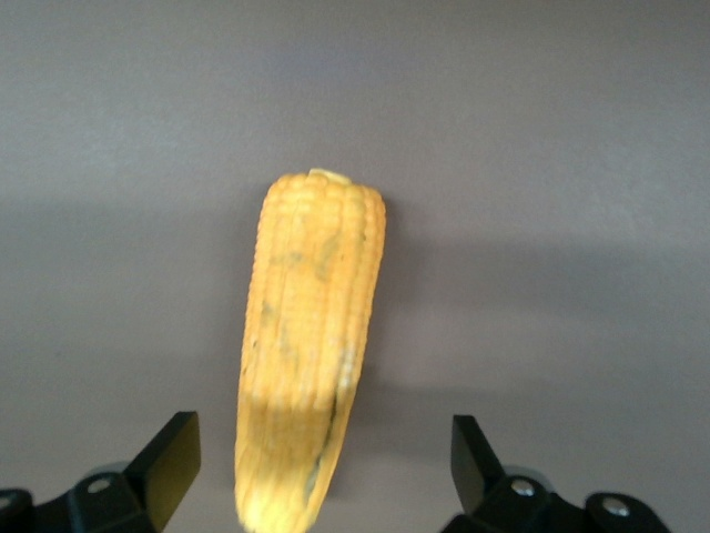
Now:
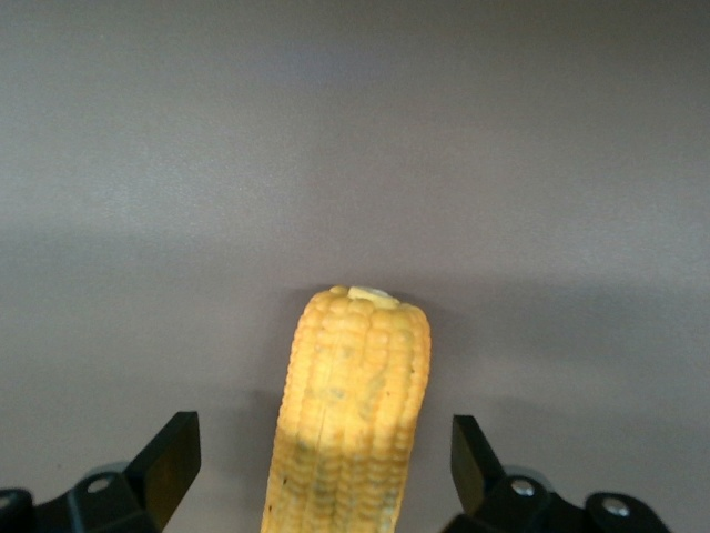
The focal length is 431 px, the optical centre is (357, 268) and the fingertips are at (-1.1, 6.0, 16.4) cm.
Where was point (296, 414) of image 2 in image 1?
[262, 283]
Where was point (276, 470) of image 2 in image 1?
[248, 337]
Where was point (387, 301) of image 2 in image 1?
[341, 178]
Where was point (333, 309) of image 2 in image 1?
[291, 184]
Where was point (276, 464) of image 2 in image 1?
[248, 332]
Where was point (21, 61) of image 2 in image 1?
out of view
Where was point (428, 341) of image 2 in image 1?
[381, 215]
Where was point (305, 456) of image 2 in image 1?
[270, 317]
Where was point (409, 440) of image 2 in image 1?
[365, 305]
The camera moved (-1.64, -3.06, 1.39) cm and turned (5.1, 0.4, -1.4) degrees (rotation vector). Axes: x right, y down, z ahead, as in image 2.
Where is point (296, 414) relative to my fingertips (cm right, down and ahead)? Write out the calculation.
Same point in image 1: (262, 283)
Lens distortion: small
With the camera's turn undone = (262, 283) rotated by (-5.1, -0.4, 1.4) degrees = (257, 319)
Disparity in y = 319 - 414 = -95 px
Pixels from centre = 319 - 268 = 51 px
Depth = (focal length * move down - pixels from centre * move ahead) / disparity = (431 * (-3.06) - 51 * 1.39) / (-95) = (-1318.86 - 70.89) / (-95) = -1389.75 / (-95) = 14.6 cm
Right of the camera = (x - centre x) * depth / focal length = (296 - 357) * 14.6 / 431 = -2.1 cm
Down from the camera = (y - centre y) * depth / focal length = (414 - 268) * 14.6 / 431 = 4.9 cm
From the fingertips = (right, down, depth) - fingertips = (-2.1, 4.9, 14.6) - (-1.1, 6.0, 16.4) = (-1.0, -1.1, -1.8) cm
Is that point where the fingertips would close? maybe
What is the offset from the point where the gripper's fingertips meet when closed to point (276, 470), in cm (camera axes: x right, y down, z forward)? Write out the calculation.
Same point in image 1: (248, 337)
Lens distortion: small
With the camera's turn undone = (248, 337) rotated by (-5.1, -0.4, 1.4) degrees = (241, 374)
Disparity in y = 374 - 470 = -96 px
Pixels from centre = 374 - 268 = 106 px
Depth = (focal length * move down - pixels from centre * move ahead) / disparity = (431 * (-3.06) - 106 * 1.39) / (-96) = (-1318.86 - 147.34) / (-96) = -1466.2 / (-96) = 15.3 cm
Right of the camera = (x - centre x) * depth / focal length = (276 - 357) * 15.3 / 431 = -2.9 cm
Down from the camera = (y - centre y) * depth / focal length = (470 - 268) * 15.3 / 431 = 7.2 cm
From the fingertips = (right, down, depth) - fingertips = (-2.9, 7.2, 15.3) - (-1.1, 6.0, 16.4) = (-1.8, 1.2, -1.1) cm
Is that point where the fingertips would close? maybe
